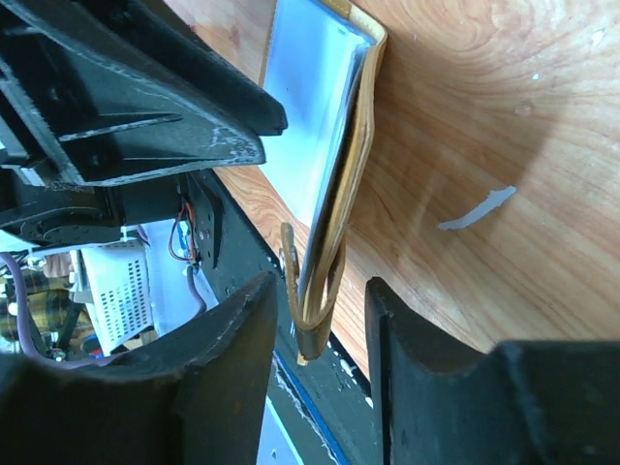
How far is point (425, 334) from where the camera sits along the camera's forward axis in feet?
0.285

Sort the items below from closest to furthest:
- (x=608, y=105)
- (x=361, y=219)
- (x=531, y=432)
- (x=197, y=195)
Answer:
(x=531, y=432)
(x=608, y=105)
(x=361, y=219)
(x=197, y=195)

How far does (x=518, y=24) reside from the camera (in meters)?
0.105

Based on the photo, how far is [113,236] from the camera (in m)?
0.386

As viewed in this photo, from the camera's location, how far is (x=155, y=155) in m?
0.184

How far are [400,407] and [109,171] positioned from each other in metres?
0.169

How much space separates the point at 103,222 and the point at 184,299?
0.232 meters

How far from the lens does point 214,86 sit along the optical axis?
0.592ft

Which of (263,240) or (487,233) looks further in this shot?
(263,240)

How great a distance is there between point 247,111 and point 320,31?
1.80 inches

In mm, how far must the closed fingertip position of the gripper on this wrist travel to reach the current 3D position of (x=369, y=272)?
44

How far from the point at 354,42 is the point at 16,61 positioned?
119 millimetres

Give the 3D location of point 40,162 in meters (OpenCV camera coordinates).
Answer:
(-0.109, -0.028, 0.174)

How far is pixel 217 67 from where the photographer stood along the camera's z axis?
6.91 inches

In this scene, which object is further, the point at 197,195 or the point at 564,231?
the point at 197,195

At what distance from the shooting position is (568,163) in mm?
101

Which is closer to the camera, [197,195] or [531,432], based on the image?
[531,432]

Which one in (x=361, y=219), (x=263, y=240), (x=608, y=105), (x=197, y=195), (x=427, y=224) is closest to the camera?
(x=608, y=105)

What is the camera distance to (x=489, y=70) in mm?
115

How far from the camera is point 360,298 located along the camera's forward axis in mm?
196

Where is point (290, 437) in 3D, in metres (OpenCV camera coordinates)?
(-0.014, 0.151, 0.307)

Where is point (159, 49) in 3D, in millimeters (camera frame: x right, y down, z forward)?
(-62, -76, 175)

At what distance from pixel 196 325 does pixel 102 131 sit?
4.39 inches

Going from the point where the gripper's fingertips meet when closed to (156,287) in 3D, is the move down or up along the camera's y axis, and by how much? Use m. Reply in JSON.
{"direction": "down", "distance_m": 0.084}

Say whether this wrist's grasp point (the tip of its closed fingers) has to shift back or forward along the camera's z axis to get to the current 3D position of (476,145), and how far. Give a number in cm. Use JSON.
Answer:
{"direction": "back", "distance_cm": 2.6}

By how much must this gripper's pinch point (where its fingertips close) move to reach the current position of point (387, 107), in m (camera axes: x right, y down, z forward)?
(0.026, -0.065, 0.006)

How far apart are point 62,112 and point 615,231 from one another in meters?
0.190
